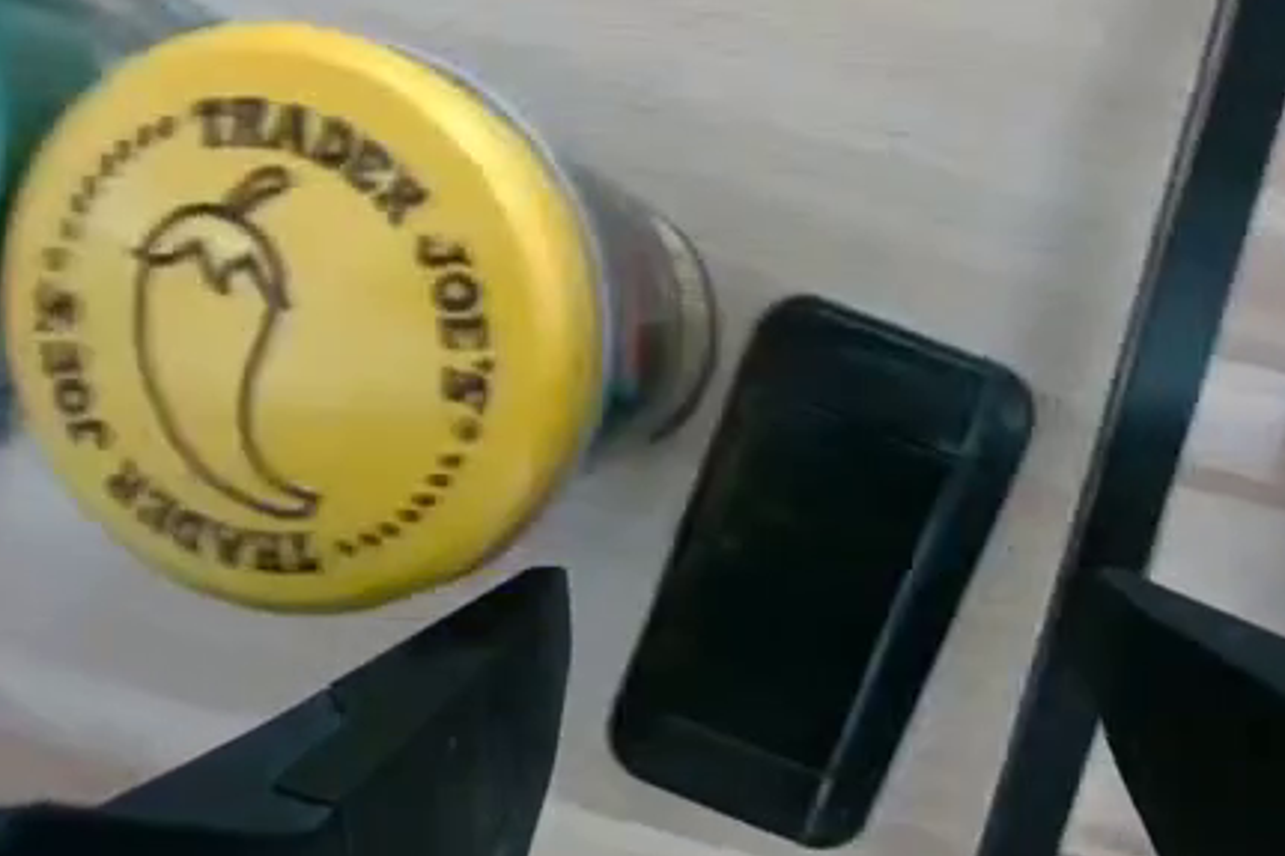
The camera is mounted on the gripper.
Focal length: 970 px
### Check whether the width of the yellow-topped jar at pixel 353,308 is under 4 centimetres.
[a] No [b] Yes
[a]

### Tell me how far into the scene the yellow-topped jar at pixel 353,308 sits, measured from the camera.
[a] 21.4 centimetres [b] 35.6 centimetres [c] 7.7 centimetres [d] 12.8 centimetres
[c]

